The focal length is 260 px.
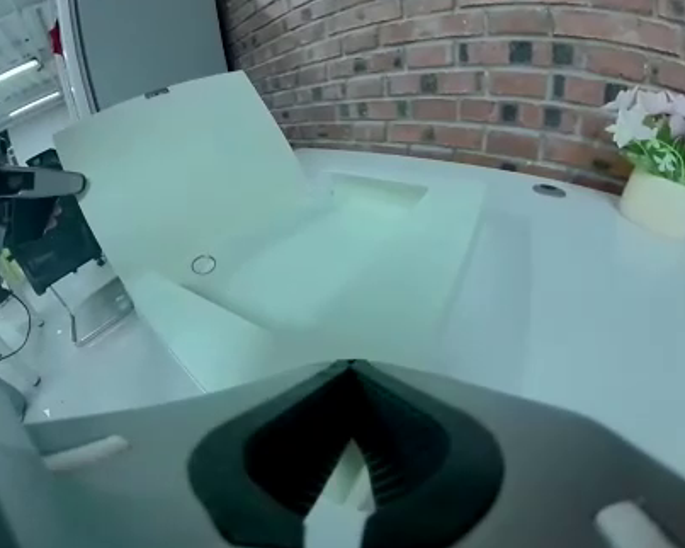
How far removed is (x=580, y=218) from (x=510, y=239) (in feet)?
0.449

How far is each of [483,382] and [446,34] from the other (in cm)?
58.4

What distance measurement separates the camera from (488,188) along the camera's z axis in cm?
38.0

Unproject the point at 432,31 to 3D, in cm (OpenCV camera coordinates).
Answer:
(18.3, -48.2, 36.3)

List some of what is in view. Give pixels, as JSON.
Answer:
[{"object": "lifted cover", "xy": [174, 177]}]

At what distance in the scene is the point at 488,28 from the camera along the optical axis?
299 millimetres

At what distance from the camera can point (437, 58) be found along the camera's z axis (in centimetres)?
39.6

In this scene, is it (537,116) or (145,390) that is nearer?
(145,390)

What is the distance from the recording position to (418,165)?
0.501 meters

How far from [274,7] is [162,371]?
0.959m

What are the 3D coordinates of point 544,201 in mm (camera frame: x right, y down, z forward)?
(312, -102, 321)

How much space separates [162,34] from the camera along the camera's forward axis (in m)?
0.519

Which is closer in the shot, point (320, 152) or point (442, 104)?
point (442, 104)

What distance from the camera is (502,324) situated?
0.618 feet

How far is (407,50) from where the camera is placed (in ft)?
1.379

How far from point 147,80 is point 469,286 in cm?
103.3

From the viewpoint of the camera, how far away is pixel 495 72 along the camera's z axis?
1.137ft

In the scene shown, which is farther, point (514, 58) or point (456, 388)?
point (514, 58)
